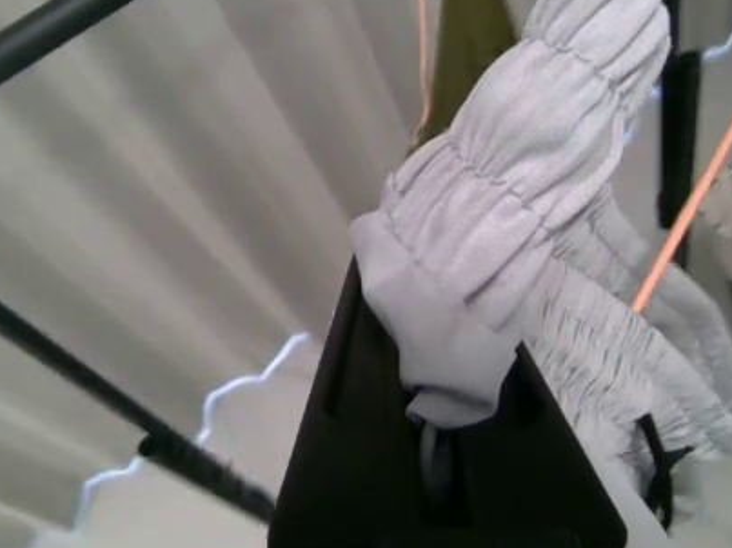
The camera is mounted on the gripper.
**Question:** The point at 86,441: less than 0.9 m from camera? Reply YES or NO.
**Answer:** NO.

**Question:** Let me check the distance from the point at 86,441 to the point at 311,24.
**Answer:** 1.10 m.

**Question:** I want to know how far the point at 246,66 is from the camera.
**Answer:** 1.05 m.

**Question:** Between the point at 200,334 and the point at 311,24, which is further from where the shot was taken?
**Answer:** The point at 200,334.

**Question:** Report the depth value at the point at 9,518.
**Answer:** 1.40 m.

**Question:** i need the depth for the point at 8,423
**Answer:** 1.26 m.

**Question:** What's the distance to the point at 278,363 from the camera position?
**Answer:** 1.58 m.

**Question:** So how far is the point at 200,334 from the point at 246,66?
**Answer:** 0.65 m.

